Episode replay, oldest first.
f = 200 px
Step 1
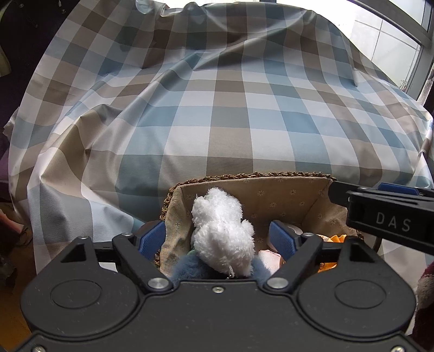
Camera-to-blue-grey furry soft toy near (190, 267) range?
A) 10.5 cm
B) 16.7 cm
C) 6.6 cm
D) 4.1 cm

B

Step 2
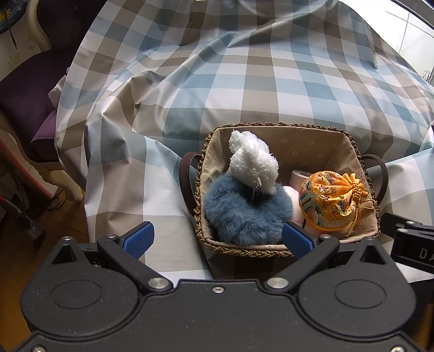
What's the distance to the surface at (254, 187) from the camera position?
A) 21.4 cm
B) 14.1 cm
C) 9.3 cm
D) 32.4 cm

A

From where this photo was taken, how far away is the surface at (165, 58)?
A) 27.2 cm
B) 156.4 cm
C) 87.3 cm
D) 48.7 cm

D

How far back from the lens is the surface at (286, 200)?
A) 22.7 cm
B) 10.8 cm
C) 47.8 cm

A

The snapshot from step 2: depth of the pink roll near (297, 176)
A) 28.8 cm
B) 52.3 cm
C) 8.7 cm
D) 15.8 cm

A

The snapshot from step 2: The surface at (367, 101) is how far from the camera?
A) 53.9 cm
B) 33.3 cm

B

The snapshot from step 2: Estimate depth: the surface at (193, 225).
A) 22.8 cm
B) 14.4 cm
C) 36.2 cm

A

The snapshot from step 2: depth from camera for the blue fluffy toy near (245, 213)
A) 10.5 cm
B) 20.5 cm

B

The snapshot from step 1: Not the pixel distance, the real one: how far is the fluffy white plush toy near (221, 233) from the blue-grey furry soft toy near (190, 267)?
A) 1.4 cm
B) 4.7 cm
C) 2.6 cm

B

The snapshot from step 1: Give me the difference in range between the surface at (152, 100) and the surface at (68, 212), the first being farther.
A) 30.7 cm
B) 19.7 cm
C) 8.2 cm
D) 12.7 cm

B

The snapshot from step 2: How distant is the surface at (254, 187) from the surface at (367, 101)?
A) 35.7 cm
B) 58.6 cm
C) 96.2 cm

A

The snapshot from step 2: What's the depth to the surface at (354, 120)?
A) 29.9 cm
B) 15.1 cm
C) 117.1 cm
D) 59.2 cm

A

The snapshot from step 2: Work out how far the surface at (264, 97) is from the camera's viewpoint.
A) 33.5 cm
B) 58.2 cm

A

